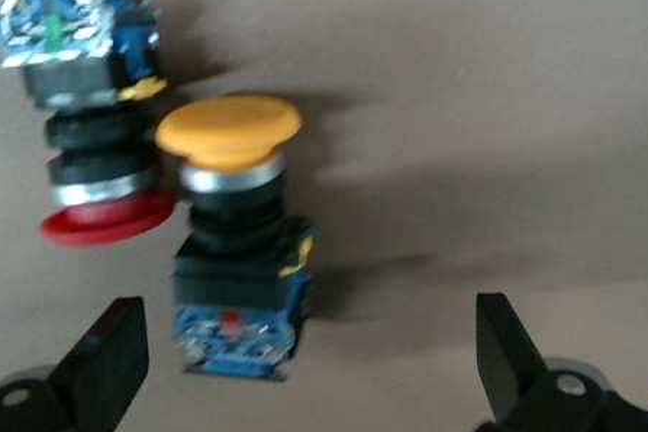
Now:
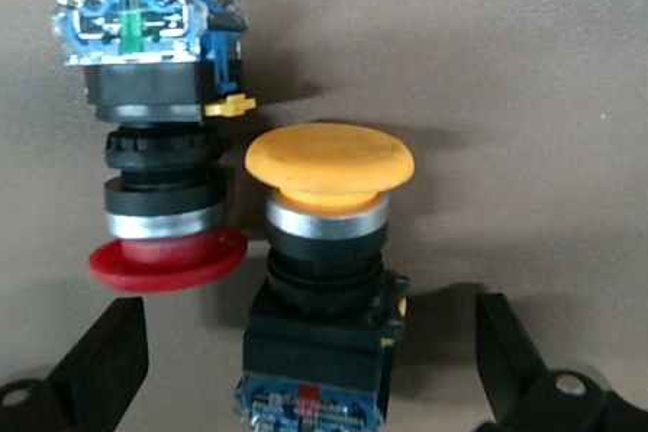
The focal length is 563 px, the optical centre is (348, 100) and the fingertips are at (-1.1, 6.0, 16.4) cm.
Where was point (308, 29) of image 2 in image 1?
[210, 18]
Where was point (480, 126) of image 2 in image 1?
[365, 89]
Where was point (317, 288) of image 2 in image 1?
[226, 231]
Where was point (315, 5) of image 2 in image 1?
out of view
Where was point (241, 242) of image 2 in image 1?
[171, 200]
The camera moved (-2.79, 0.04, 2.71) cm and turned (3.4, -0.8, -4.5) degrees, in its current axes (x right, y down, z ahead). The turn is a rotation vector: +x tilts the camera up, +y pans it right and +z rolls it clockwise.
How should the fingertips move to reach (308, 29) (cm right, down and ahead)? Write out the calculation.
Same point in image 1: (210, 18)
Lens distortion: small
With the camera's turn undone = (210, 18) rotated by (-3.4, 0.8, 4.5) degrees = (225, 42)
Disparity in x = 225 − 308 = -83 px
Pixels from centre = 225 − 348 = -123 px
Depth = (focal length × move right − pixels from centre × move ahead) / disparity = (563 × (-2.79) − (-123) × 2.71) / (-83) = (-1570.77 − (-333.33)) / (-83) = -1237.44 / (-83) = 14.9 cm
Right of the camera = (x − centre x) × depth / focal length = (308 − 348) × 14.9 / 563 = -1.1 cm
Down from the camera = (y − centre y) × depth / focal length = (29 − 100) × 14.9 / 563 = -1.9 cm
From the fingertips = (right, down, depth) − fingertips = (-1.1, -1.9, 14.9) − (-1.1, 6.0, 16.4) = (0.0, -7.9, -1.5) cm
Would closing now pinch that exact spot? no
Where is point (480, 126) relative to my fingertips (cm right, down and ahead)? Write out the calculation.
Same point in image 1: (365, 89)
Lens distortion: small
With the camera's turn undone = (365, 89) rotated by (-3.4, 0.8, 4.5) degrees = (372, 124)
Disparity in x = 372 − 480 = -108 px
Pixels from centre = 372 − 348 = 24 px
Depth = (focal length × move right − pixels from centre × move ahead) / disparity = (563 × (-2.79) − 24 × 2.71) / (-108) = (-1570.77 − 65.04) / (-108) = -1635.81 / (-108) = 15.1 cm
Right of the camera = (x − centre x) × depth / focal length = (480 − 348) × 15.1 / 563 = 3.5 cm
Down from the camera = (y − centre y) × depth / focal length = (126 − 100) × 15.1 / 563 = 0.7 cm
From the fingertips = (right, down, depth) − fingertips = (3.5, 0.7, 15.1) − (-1.1, 6.0, 16.4) = (4.6, -5.3, -1.3) cm
Would closing now pinch that exact spot? no
